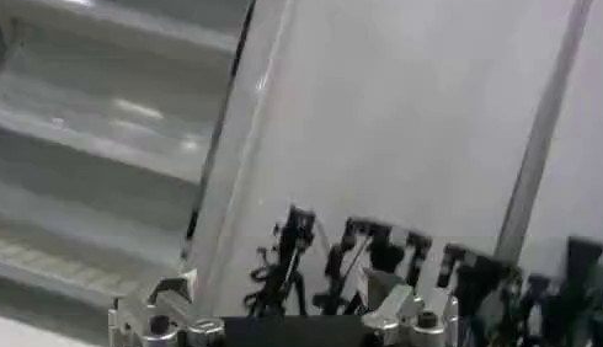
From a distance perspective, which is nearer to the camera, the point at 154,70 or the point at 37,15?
the point at 37,15

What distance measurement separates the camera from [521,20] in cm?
164.5

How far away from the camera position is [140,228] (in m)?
1.35

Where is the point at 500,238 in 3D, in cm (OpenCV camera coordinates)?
(77.6, 25.5, 164.4)

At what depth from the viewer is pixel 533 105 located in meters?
1.64

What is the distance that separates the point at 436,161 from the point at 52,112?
4.674 feet

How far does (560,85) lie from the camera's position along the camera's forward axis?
1.64m

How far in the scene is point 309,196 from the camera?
5.113 feet

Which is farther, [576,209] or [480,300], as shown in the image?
[576,209]

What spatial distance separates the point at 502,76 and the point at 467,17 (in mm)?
264

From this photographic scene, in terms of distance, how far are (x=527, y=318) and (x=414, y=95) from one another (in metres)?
0.86

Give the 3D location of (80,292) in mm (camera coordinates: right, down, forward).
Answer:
(-552, 296, 961)

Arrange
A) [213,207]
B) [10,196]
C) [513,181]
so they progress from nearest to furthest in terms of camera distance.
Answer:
1. [213,207]
2. [10,196]
3. [513,181]

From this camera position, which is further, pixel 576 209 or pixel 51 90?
pixel 576 209

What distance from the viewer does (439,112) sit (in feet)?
5.33

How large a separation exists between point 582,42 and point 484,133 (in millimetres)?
498

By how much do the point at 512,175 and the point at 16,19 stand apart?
1875 mm

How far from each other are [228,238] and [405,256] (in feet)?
2.09

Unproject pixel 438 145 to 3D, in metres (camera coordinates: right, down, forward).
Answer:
(0.524, -0.104, 1.621)

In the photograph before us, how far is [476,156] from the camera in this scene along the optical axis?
5.346 feet

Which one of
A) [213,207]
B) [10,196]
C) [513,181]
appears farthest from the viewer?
[513,181]

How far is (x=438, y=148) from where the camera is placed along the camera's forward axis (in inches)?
63.80

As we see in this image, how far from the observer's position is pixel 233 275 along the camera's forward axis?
58.08 inches
